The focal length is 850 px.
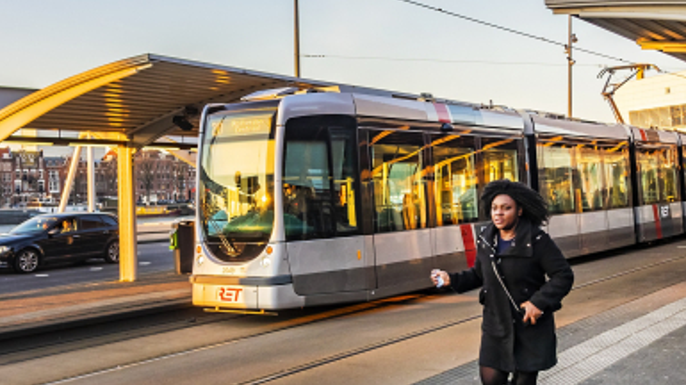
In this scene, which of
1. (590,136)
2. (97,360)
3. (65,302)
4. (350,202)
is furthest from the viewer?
(590,136)

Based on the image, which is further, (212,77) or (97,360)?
(212,77)

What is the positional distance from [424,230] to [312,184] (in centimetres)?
260

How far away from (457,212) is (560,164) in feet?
15.3

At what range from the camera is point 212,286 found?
38.5ft

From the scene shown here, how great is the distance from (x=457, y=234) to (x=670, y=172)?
1228cm

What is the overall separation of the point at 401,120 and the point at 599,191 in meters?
8.43

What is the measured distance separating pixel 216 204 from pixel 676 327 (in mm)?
6074

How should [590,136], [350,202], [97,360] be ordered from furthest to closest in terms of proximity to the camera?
[590,136], [350,202], [97,360]

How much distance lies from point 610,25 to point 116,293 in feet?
31.6

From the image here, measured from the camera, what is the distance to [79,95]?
13.2 meters

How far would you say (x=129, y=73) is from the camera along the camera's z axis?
40.2 ft

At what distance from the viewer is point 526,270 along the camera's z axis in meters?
5.26

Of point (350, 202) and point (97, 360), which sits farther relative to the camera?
point (350, 202)

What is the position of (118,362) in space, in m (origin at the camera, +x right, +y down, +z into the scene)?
(-2.47, 1.87, 9.85)

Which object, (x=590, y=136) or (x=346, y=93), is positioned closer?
(x=346, y=93)

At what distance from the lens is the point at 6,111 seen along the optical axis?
1459 cm

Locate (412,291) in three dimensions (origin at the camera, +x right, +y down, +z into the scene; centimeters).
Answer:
(110, 155, 1353)

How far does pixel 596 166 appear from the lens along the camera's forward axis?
64.0 ft

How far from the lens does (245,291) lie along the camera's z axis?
11.3 m

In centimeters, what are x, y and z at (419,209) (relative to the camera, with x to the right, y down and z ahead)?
(120, 26, 1330)

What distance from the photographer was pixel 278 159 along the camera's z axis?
11.2m

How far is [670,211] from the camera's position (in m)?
23.6
